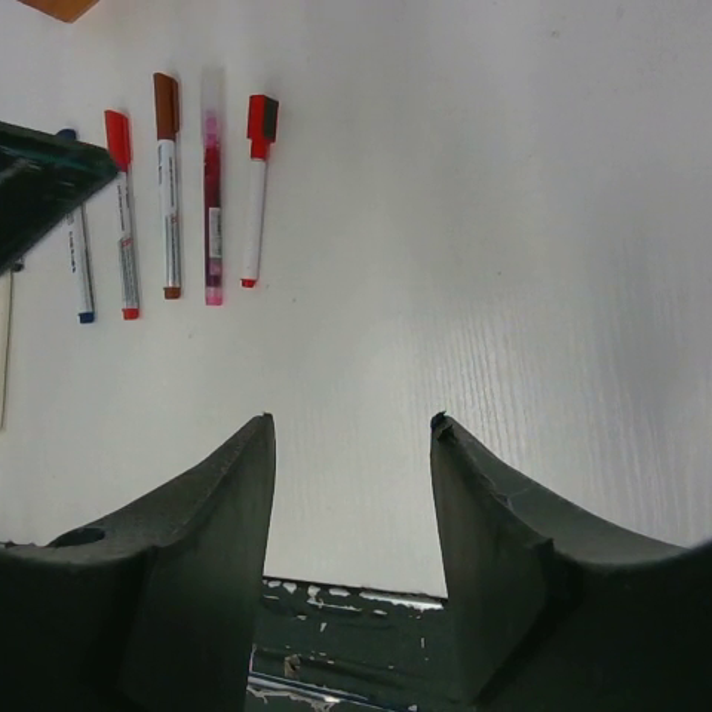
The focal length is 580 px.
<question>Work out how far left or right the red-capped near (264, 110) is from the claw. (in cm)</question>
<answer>About 4.9 cm to the left.</answer>
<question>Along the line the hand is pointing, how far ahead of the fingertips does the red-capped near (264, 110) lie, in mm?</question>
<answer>The red-capped near (264, 110): 222 mm.</answer>
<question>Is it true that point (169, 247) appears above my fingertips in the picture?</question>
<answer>Yes.</answer>
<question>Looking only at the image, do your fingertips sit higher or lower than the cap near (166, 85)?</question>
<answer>In the image, the fingertips appear lower than the cap near (166, 85).</answer>
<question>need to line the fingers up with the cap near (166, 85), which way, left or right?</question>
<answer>That's left.</answer>
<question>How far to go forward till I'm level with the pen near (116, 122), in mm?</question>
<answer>Around 281 mm to go.</answer>
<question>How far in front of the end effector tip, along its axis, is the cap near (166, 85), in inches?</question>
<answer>The cap near (166, 85): 10.8 in.</answer>
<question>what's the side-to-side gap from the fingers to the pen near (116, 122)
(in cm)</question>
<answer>I'd say 15.8 cm to the left.</answer>
